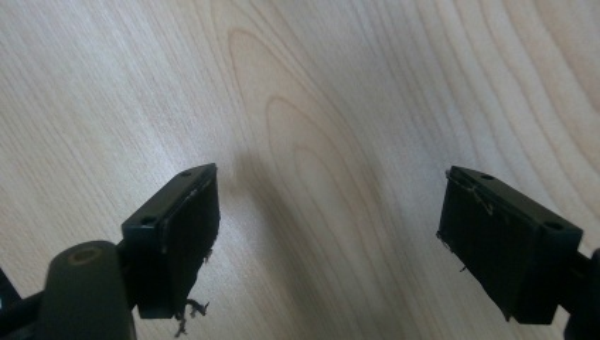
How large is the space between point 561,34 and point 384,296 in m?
0.129

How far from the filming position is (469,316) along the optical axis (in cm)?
13.3

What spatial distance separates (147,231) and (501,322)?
5.87 inches

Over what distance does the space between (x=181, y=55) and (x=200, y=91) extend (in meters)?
0.015

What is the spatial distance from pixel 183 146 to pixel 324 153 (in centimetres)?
5.6

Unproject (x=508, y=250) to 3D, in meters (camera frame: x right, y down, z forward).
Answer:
(0.049, 0.019, 0.072)

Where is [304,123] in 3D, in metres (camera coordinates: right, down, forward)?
(0.002, -0.018, 0.122)

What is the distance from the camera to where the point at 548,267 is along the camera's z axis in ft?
0.215

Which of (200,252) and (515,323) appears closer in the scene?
(200,252)

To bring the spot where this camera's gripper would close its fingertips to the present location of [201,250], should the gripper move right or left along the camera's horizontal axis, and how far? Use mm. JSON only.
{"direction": "left", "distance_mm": 35}

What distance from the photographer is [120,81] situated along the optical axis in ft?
0.384

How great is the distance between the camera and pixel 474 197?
8.4 centimetres

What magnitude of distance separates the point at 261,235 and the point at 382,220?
0.050 m

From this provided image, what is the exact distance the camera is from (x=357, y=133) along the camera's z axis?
0.123m

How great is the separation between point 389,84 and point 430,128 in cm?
2.5

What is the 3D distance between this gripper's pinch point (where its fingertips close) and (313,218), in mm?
19

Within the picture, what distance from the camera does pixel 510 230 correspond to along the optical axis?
7.1 centimetres

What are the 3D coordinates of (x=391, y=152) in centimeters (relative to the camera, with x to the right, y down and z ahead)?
(3.7, -0.7, 12.5)

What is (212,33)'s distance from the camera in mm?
117

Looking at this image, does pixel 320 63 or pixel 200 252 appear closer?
pixel 200 252

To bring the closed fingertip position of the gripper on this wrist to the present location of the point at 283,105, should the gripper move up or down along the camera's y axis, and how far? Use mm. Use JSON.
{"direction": "up", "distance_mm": 32}

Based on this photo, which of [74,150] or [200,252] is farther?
[74,150]

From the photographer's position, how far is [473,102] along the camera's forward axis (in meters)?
0.125

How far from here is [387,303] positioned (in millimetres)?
130

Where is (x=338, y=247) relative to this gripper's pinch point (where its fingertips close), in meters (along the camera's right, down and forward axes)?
(0.007, 0.025, 0.015)
